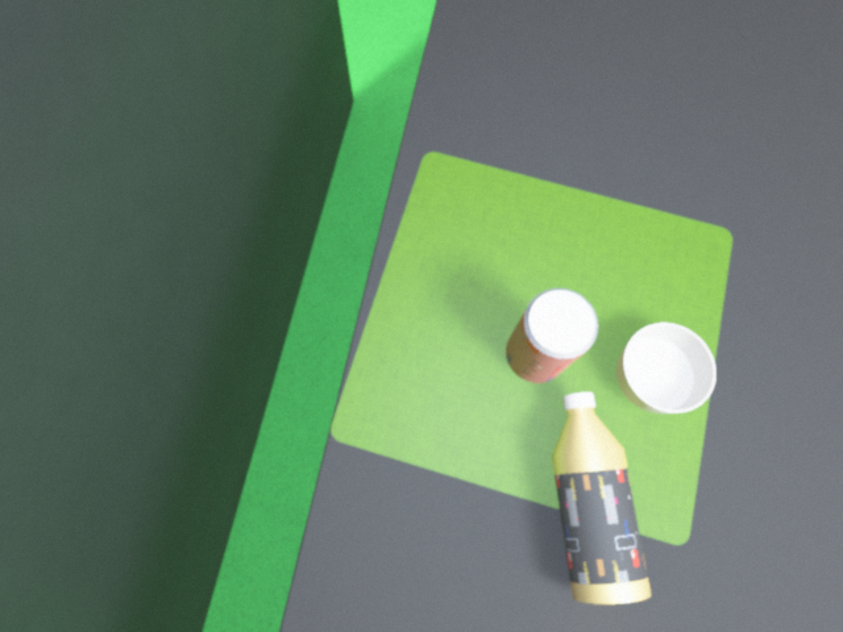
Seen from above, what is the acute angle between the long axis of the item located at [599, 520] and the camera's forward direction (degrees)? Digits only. 6
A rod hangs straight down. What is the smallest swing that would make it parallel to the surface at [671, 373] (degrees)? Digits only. 90
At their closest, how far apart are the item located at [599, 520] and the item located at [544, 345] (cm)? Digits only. 2.3
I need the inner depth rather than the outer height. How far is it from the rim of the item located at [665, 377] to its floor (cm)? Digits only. 3.5
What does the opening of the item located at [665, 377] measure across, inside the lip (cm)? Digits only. 8.9
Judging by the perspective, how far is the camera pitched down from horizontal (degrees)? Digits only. 72
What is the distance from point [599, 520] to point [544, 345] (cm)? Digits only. 16.5
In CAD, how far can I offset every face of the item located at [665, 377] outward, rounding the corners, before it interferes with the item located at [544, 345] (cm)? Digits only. 5.0
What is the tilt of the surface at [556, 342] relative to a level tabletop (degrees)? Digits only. 0
